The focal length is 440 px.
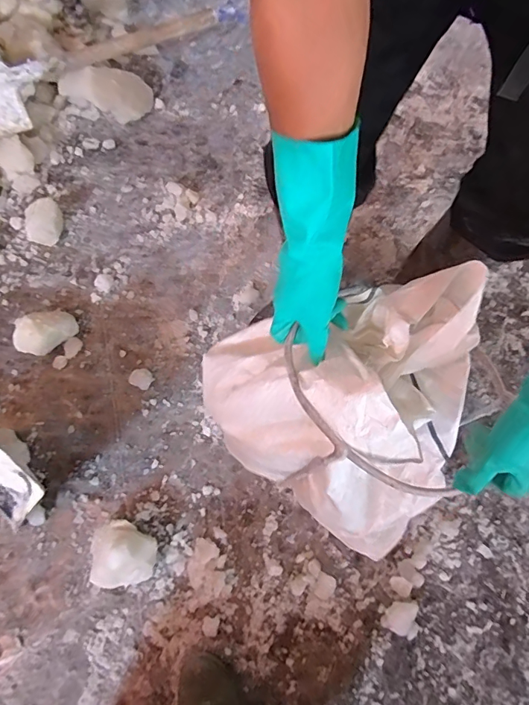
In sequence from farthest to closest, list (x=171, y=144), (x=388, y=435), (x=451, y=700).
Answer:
(x=171, y=144) → (x=451, y=700) → (x=388, y=435)

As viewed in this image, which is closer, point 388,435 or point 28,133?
point 388,435

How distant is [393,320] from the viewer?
523 millimetres

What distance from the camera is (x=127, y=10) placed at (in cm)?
131.4

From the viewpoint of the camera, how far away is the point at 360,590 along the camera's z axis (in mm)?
811

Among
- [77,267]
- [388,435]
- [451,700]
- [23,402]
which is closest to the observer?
[388,435]

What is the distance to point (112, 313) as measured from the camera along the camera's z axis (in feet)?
3.247

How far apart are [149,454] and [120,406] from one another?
0.398ft

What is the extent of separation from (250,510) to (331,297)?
541 mm

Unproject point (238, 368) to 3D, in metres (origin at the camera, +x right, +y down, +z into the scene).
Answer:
(-0.037, 0.022, 0.614)

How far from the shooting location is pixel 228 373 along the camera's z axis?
2.052 feet

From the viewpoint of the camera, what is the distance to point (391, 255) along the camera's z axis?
104.6 cm

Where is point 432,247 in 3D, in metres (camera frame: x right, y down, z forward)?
(0.294, -0.185, 0.771)

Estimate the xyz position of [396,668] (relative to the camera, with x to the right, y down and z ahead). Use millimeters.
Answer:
(231, 555, 774)

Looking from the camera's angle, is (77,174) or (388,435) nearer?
(388,435)

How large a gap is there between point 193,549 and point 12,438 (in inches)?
16.98

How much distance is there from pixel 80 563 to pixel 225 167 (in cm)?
96.2

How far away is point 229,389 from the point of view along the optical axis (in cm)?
61.3

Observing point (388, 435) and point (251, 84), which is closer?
point (388, 435)

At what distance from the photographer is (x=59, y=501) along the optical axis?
85.7 centimetres

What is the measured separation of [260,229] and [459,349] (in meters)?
0.645

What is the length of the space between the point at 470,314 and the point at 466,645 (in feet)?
2.112

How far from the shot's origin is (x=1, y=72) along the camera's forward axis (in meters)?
1.038
